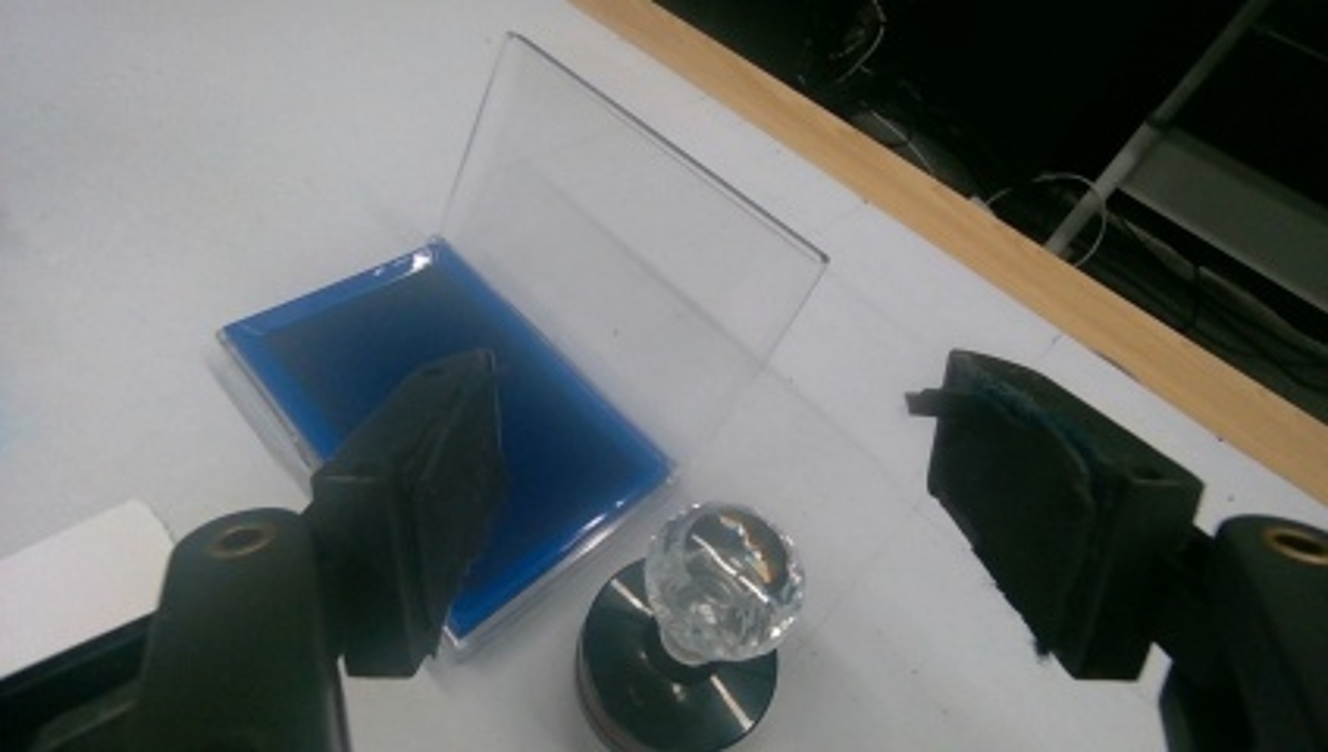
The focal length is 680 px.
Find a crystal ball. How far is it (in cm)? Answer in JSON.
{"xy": [721, 559], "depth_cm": 14.1}
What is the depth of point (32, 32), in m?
0.325
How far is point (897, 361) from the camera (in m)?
0.297
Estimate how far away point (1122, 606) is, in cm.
6.9
